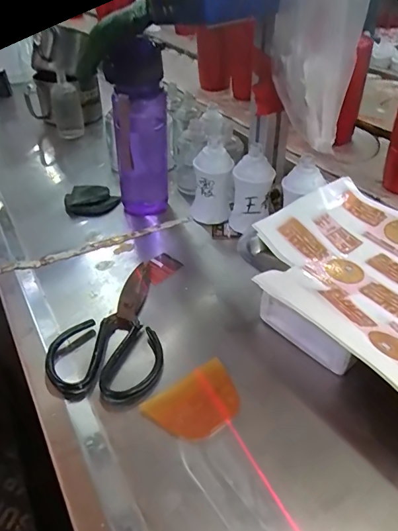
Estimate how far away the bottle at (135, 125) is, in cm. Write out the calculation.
Opposite edges: (129, 40), (151, 215)
Real size ≈ 23.3 cm
Size in pixels = √((151 − 129)² + (215 − 40)²) = 176 px
Focal length ≈ 420 px
Distance = focal length × real size / size in pixels = 420 × 23.3 / 176 = 55.6 cm
